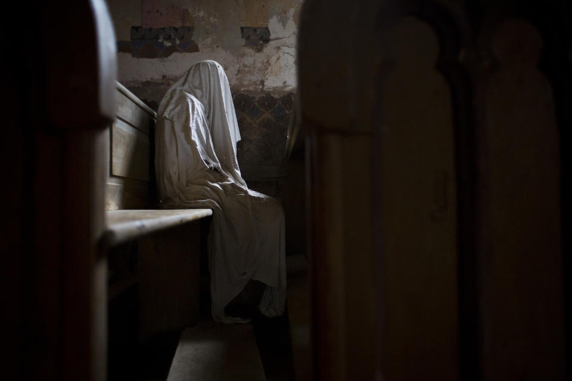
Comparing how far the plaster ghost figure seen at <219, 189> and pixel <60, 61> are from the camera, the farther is the plaster ghost figure seen at <219, 189>.
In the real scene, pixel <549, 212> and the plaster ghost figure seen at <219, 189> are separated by 130.7 centimetres, point to point.
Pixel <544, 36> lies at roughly 84.3 centimetres from the camera.
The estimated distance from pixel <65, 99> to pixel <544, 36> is 103.8 centimetres.
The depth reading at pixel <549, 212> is 83.9 centimetres.
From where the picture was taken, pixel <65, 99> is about 75.8 centimetres away.
